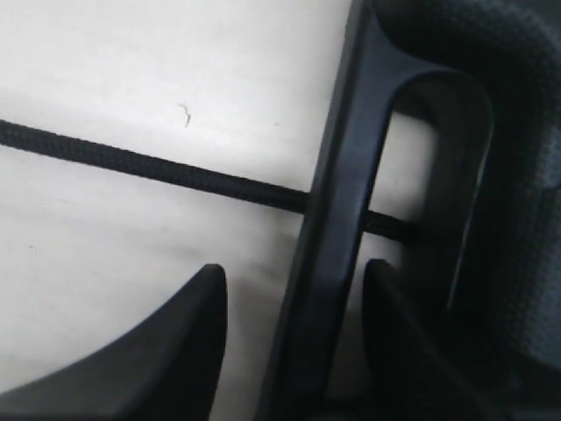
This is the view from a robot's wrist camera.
Quick one: depth of the spot at pixel (424,236)?

roughly 13.8 cm

Is the spot at pixel (345,365) at less than 30 cm from the camera?

yes

Could you check which is nearer to the camera, the spot at pixel (21,170) or the spot at pixel (287,388)?

the spot at pixel (287,388)

Need the closer of the spot at pixel (134,203) and the spot at pixel (525,73) to the camera.

the spot at pixel (525,73)

Estimate how far from the lens the spot at pixel (184,110) is.

roughly 14.4 cm

